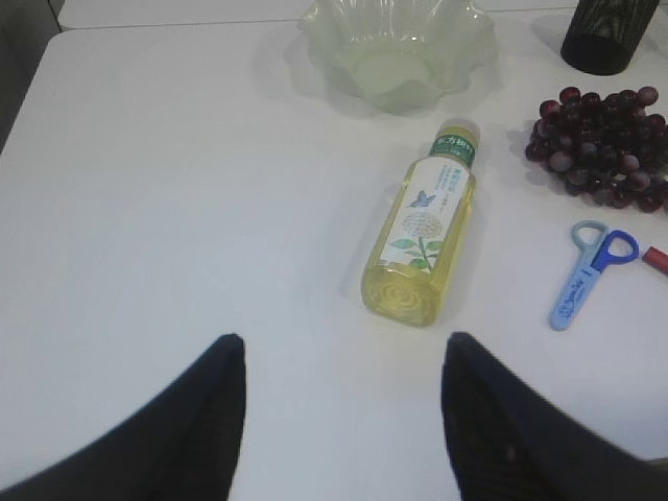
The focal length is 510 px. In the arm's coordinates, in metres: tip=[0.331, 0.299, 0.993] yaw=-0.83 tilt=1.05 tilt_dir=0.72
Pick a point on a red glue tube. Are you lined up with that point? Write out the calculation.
Red glue tube: at (650, 258)
Where the gripper would land if it went straight down: below the image
Gap right in the image ≈ 0.266 m
Gap up in the image ≈ 0.204 m
Image right, in the arm's axes = (cos(yaw), sin(yaw)) = (cos(-0.83), sin(-0.83)) = (0.675, -0.738)
Image up, in the arm's axes = (-sin(yaw), cos(yaw)) = (0.738, 0.675)
Move = gap right * image right + gap up * image up = 0.266 * (0.675, -0.738) + 0.204 * (0.738, 0.675) = (0.330, -0.059) m
New position = tip + move = (0.331, 0.299) + (0.330, -0.059) = (0.661, 0.240) m
Length of the move = sqrt(0.330^2 + (-0.059)^2) = 0.335 m
Lined up (within 0.02 m)? 0.335 >= 0.02, so no
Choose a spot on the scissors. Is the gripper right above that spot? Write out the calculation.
Scissors: at (597, 258)
Where the gripper would land if it went straight down: below the image
Gap right in the image ≈ 0.222 m
Gap up in the image ≈ 0.204 m
Image right, in the arm's axes = (cos(yaw), sin(yaw)) = (cos(-0.83), sin(-0.83)) = (0.675, -0.738)
Image up, in the arm's axes = (-sin(yaw), cos(yaw)) = (0.738, 0.675)
Move = gap right * image right + gap up * image up = 0.222 * (0.675, -0.738) + 0.204 * (0.738, 0.675) = (0.300, -0.026) m
New position = tip + move = (0.331, 0.299) + (0.300, -0.026) = (0.631, 0.273) m
Length of the move = sqrt(0.300^2 + (-0.026)^2) = 0.301 m
Lined up (within 0.02 m)? 0.301 >= 0.02, so no
